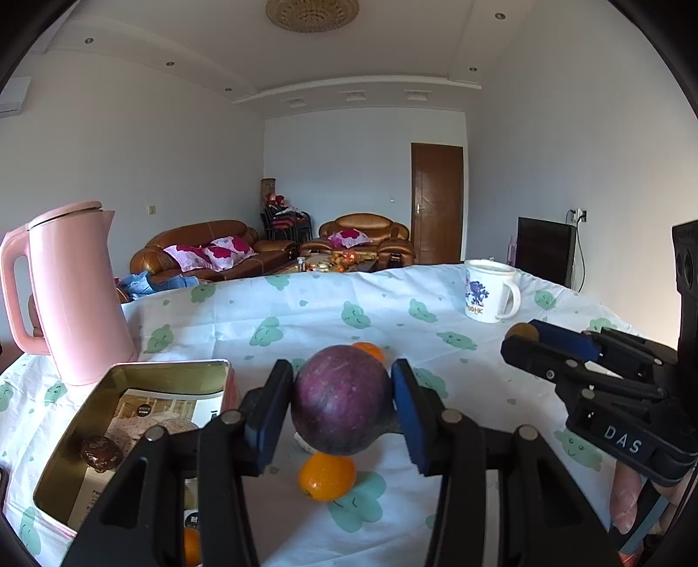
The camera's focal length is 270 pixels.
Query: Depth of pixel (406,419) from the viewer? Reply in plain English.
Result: Pixel (406,419) has a depth from the camera of 9 centimetres.
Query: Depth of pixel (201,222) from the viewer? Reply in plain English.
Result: Pixel (201,222) has a depth from the camera of 302 centimetres.
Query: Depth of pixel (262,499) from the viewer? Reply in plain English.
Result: Pixel (262,499) has a depth from the camera of 14 centimetres.
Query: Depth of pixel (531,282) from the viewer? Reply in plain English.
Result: Pixel (531,282) has a depth from the camera of 48 centimetres.
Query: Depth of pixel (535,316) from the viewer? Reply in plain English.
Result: Pixel (535,316) has a depth from the camera of 40 centimetres.
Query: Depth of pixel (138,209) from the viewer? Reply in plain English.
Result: Pixel (138,209) has a depth from the camera of 203 centimetres.
